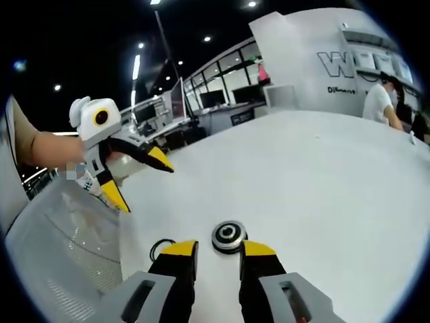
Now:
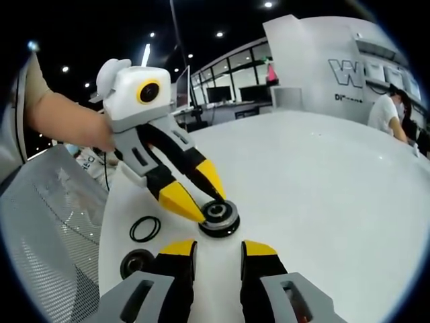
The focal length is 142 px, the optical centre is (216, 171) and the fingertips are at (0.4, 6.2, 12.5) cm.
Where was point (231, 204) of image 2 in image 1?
[239, 224]
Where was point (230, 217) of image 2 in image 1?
[239, 237]
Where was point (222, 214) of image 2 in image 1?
[233, 236]
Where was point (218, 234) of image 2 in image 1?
[229, 251]
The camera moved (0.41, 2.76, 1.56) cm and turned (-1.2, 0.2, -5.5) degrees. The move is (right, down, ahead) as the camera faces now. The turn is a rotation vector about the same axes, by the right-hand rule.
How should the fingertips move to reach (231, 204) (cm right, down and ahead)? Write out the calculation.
In image 1: (239, 224)
Lens distortion: too large to triangulate
Depth by eye ≈ 14.9 cm
Right of the camera = (x − centre x) × depth ÷ focal length = (231 − 216) × 14.9 ÷ 142 = 1.6 cm
Down from the camera = (y − centre y) × depth ÷ focal length = (204 − 171) × 14.9 ÷ 142 = 3.5 cm
From the fingertips = (right, down, depth) − fingertips = (1.6, 3.5, 14.9) − (0.4, 6.2, 12.5) = (1.2, -2.7, 2.4) cm
Between the fingers? no
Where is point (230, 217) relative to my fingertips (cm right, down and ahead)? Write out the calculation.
In image 1: (239, 237)
Lens distortion: too large to triangulate
Depth by eye ≈ 13.3 cm
Right of the camera ≈ 1.4 cm
Down from the camera ≈ 4.5 cm
From the fingertips = (right, down, depth) − fingertips = (1.4, 4.5, 13.3) − (0.4, 6.2, 12.5) = (1.0, -1.7, 0.8) cm
Between the fingers? maybe
